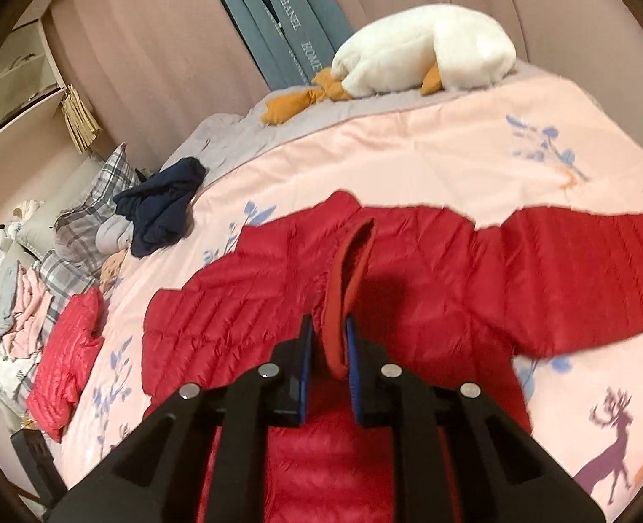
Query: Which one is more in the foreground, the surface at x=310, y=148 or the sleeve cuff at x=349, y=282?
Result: sleeve cuff at x=349, y=282
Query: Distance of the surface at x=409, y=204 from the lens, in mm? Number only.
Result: 336
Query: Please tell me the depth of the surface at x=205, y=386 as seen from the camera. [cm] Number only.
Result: 24.2
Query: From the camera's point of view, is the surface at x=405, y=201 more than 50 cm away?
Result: nope
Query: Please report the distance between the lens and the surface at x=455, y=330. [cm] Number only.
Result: 18.1
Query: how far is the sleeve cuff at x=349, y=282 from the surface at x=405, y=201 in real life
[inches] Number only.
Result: 10.1
